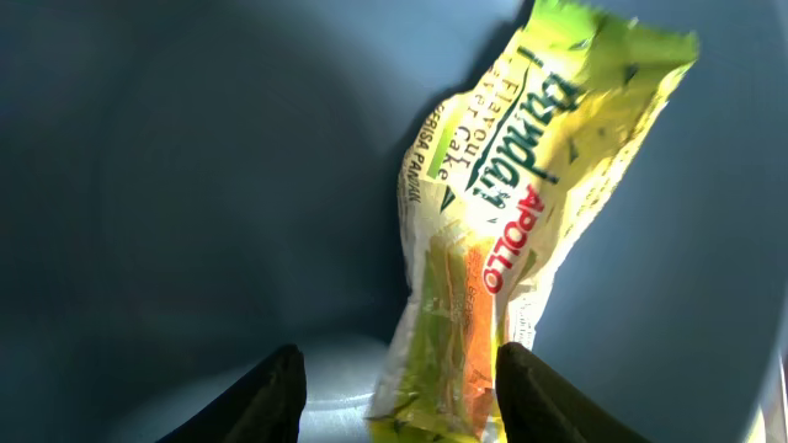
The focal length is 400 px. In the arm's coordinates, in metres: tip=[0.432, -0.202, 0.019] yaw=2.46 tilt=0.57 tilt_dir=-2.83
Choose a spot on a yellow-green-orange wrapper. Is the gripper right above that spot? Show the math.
Yellow-green-orange wrapper: pixel (521, 153)
Going straight down, the gripper lands at: (385, 356)
Error right in the image ≈ 0.032 m
Error up in the image ≈ 0.052 m
Image right, in the arm's axes = (cos(yaw), sin(yaw)) = (cos(2.46), sin(2.46)) = (-0.777, 0.630)
Image up, in the arm's axes = (-sin(yaw), cos(yaw)) = (-0.630, -0.777)
Move = error right × image right + error up × image up = 0.032 × (-0.777, 0.630) + 0.052 × (-0.630, -0.777) = (-0.058, -0.020) m
Goal = tip + move = (0.432, -0.202) + (-0.058, -0.020) = (0.374, -0.222) m
Distance to move = √((-0.058)² + (-0.020)²) = 0.061 m
Lined up (within 0.02 m)? 0.061 ≥ 0.02, so no
